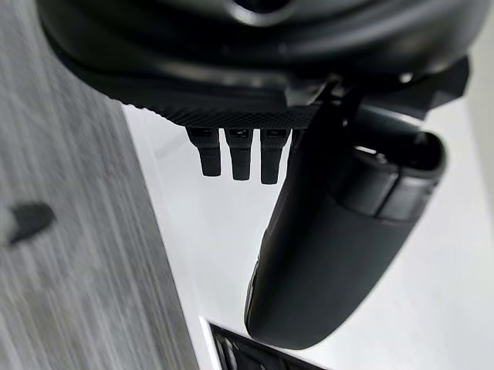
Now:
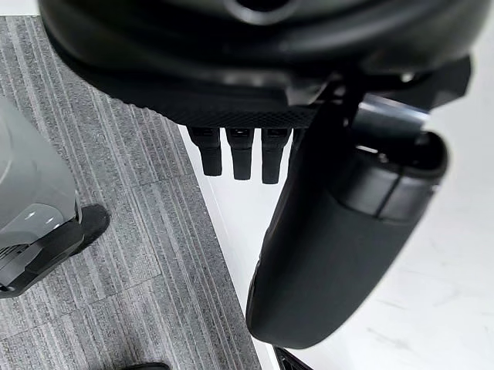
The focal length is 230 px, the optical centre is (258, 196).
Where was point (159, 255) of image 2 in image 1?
[101, 249]
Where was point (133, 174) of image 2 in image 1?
[78, 166]
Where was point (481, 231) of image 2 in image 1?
hidden
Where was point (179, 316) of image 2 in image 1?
[120, 309]
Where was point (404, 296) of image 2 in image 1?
hidden
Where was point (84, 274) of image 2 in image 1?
[17, 267]
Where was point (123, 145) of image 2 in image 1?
[70, 135]
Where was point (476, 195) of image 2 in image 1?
hidden
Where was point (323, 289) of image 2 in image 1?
on the gripper
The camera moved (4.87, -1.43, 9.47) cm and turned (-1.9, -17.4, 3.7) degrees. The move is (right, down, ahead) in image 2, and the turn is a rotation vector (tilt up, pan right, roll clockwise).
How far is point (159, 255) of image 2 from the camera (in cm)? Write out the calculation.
Same point in image 1: (101, 249)
Lens distortion: small
With the camera's turn undone = (101, 249) rotated by (1.9, 17.4, -3.7) degrees = (191, 241)
Parallax in x = 191 − 159 = 32 px
Pixels from centre = 191 − 258 = -67 px
Depth = (focal length × move right − pixels from centre × move ahead) / parallax = (230 × 4.87 − (-67) × 9.47) / 32 = (1120.1 − (-634.49)) / 32 = 1754.59 / 32 = 54.8 cm
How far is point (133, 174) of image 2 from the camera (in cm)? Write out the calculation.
Same point in image 1: (78, 166)
Lens distortion: small
With the camera's turn undone = (78, 166) rotated by (1.9, 17.4, -3.7) degrees = (169, 171)
Parallax in x = 169 − 133 = 36 px
Pixels from centre = 169 − 258 = -89 px
Depth = (focal length × move right − pixels from centre × move ahead) / parallax = (230 × 4.87 − (-89) × 9.47) / 36 = (1120.1 − (-842.83)) / 36 = 1962.93 / 36 = 54.5 cm
